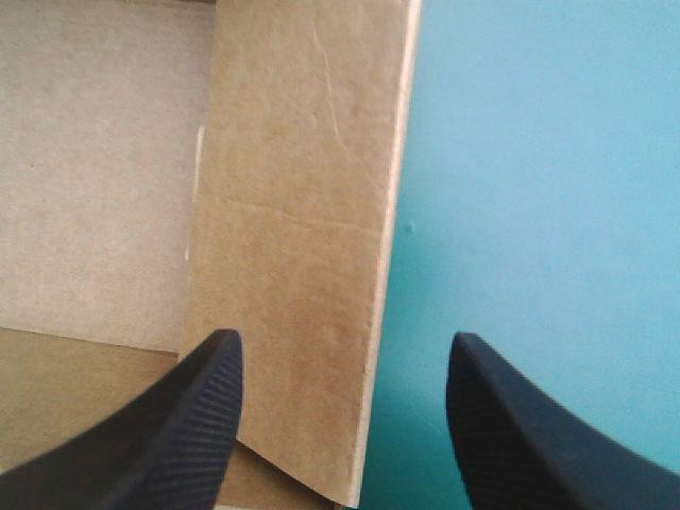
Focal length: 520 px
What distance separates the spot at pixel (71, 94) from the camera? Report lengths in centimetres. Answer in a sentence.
The camera is 27.0 centimeters from the spot at pixel (71, 94).
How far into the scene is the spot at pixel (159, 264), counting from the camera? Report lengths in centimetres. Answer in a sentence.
The camera is 27.2 centimeters from the spot at pixel (159, 264).
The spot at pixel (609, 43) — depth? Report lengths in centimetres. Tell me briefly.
Depth: 24.8 centimeters.
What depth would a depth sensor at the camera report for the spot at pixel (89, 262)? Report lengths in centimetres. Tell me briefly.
About 27.6 centimeters from the camera.
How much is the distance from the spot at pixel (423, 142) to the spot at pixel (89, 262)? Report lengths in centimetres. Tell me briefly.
roughly 18.2 centimeters
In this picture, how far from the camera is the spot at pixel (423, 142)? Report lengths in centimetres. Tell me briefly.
25.8 centimeters or so.
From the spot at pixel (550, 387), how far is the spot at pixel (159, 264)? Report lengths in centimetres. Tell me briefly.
Estimated: 20.7 centimeters.
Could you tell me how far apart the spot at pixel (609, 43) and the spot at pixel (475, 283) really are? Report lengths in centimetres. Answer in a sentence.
The distance is about 12.9 centimeters.
